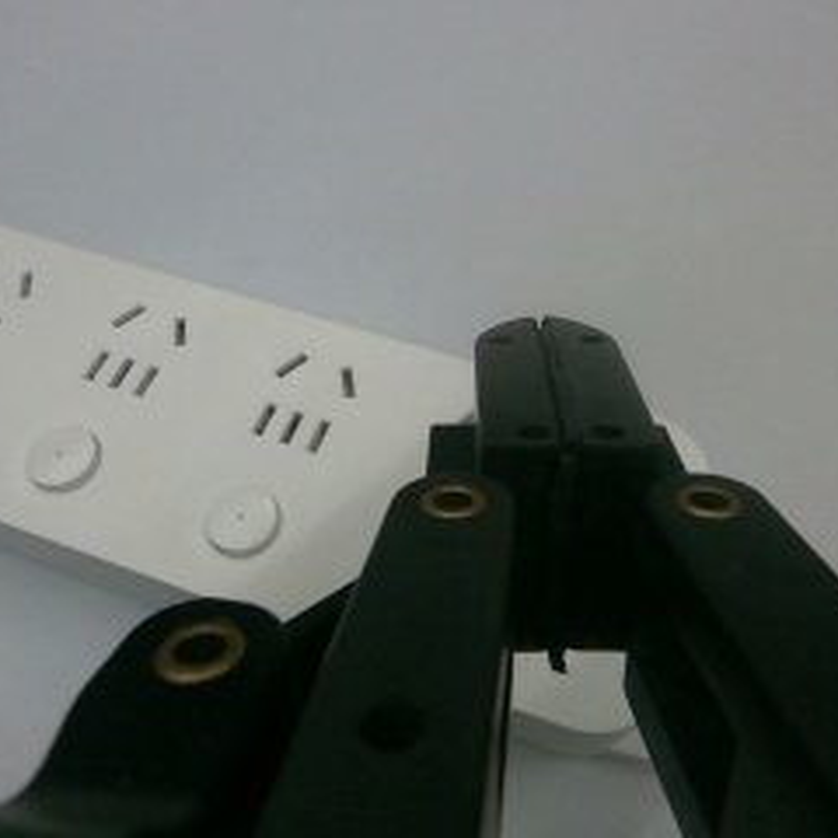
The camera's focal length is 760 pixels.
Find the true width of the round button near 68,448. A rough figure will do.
15 mm
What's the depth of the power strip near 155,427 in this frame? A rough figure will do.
164 mm
